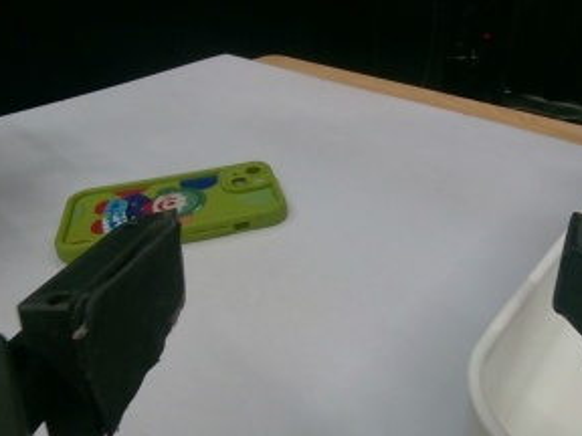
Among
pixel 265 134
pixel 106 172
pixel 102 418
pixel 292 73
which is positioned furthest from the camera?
pixel 292 73

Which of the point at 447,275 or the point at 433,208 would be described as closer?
the point at 447,275

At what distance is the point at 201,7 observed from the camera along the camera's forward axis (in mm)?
1312

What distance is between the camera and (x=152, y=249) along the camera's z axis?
3.21 inches

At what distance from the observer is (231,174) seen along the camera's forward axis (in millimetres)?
346

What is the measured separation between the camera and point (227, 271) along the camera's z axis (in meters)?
0.273

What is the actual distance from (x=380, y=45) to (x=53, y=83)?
42.30 inches

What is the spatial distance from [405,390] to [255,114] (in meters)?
0.348

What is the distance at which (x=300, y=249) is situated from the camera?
0.285 meters

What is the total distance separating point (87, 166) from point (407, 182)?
0.276 meters

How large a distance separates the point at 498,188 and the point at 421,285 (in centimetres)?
12.9

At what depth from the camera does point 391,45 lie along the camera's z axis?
5.087ft

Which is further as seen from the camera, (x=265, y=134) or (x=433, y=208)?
(x=265, y=134)

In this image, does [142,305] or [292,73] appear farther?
[292,73]

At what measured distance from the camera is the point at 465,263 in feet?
0.858

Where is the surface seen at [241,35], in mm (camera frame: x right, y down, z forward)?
(-163, -612, 1470)

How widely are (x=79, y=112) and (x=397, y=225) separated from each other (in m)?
0.392

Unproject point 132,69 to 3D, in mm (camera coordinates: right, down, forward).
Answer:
(-423, -400, 1203)

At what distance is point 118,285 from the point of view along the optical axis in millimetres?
70

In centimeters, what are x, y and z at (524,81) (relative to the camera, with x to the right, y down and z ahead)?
(113.7, -66.5, 203.6)

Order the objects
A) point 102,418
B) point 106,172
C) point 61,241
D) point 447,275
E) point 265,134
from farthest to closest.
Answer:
1. point 265,134
2. point 106,172
3. point 61,241
4. point 447,275
5. point 102,418

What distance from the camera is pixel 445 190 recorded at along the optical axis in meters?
0.328

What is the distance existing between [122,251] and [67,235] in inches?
9.82
